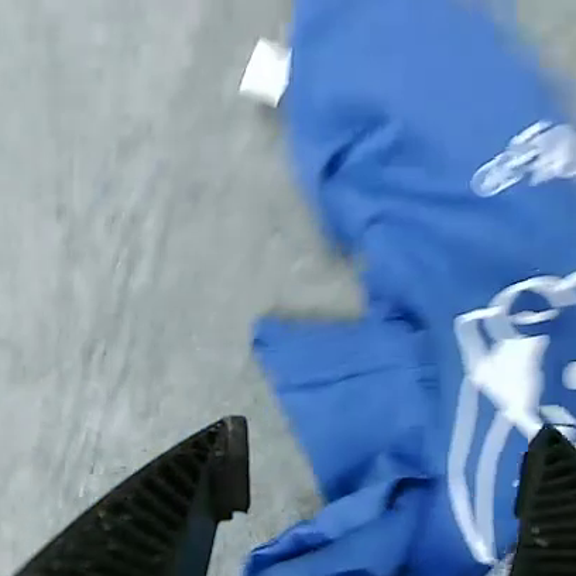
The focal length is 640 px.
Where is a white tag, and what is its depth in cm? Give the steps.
Pixel: (263, 67)
Endpoints: (256, 101), (279, 43)
Apparent size = sqrt((279 - 256)^2 + (101 - 43)^2) = 62 px
True size: about 2.5 cm
Depth = focal length * true size / apparent size = 640 * 2.5 / 62 = 25.8 cm
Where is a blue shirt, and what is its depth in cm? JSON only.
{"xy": [445, 281], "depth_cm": 24.0}
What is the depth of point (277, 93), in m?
0.261
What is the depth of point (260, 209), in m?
0.262
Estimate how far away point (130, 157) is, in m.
0.260
